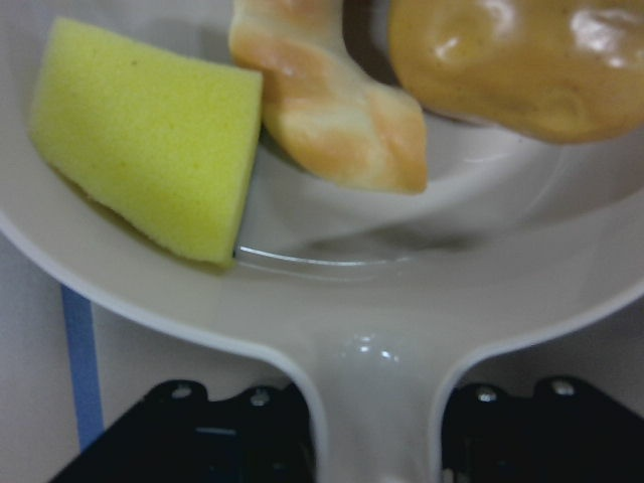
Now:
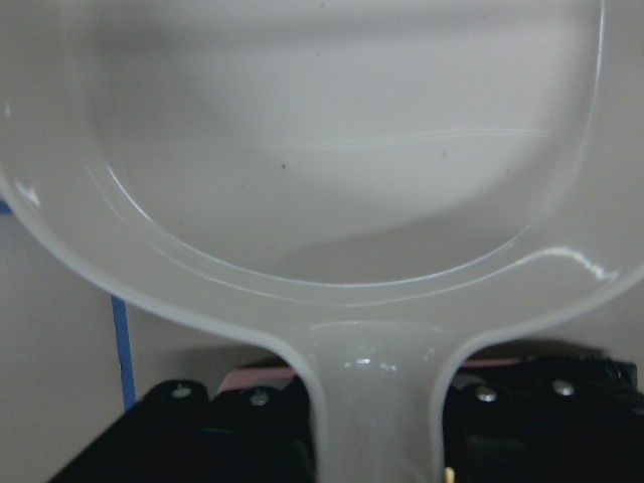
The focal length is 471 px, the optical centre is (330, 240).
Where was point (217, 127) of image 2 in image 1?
out of view
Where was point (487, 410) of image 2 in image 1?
on the gripper
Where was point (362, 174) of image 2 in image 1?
out of view
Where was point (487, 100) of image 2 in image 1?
out of view
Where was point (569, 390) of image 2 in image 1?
on the gripper
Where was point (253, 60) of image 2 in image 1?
out of view
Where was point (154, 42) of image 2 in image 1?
out of view
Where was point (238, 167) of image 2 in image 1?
out of view
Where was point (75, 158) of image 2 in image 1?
out of view
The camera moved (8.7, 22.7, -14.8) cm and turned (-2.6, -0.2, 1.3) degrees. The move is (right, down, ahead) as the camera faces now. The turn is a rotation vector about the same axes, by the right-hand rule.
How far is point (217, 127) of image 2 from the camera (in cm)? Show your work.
Same point in image 1: out of view, so can't triangulate
Depth ≈ 16.5 cm
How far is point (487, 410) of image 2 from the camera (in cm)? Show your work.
Same point in image 1: it moves with the camera, so can't triangulate
Depth ≈ 9.8 cm
